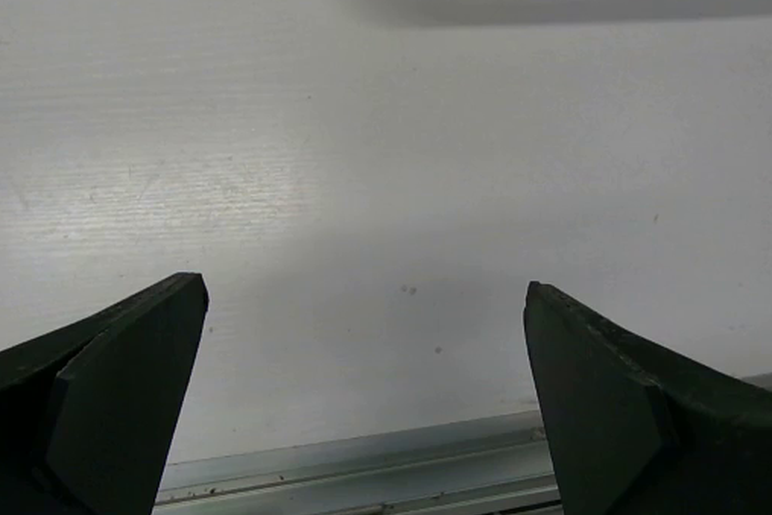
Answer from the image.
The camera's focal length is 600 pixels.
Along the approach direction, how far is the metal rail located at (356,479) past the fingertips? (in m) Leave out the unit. 0.025
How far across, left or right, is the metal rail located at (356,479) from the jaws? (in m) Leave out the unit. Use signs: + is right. -0.011
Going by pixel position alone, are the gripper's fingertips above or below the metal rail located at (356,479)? above
